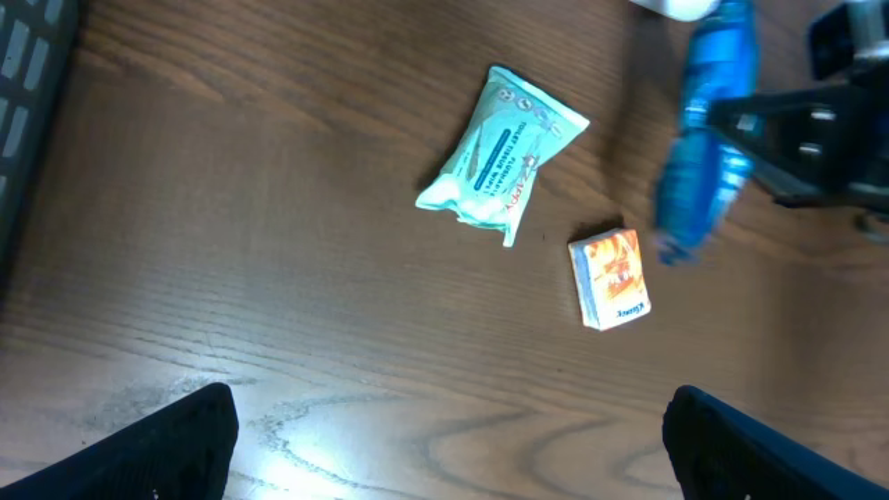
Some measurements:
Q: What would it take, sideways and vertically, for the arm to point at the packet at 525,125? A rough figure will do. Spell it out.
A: Two inches to the right, then zero inches up
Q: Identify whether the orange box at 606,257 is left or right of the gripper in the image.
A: Right
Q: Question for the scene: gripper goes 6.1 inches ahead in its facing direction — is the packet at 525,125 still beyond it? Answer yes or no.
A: Yes
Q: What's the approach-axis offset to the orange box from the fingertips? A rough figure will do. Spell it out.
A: Ten inches
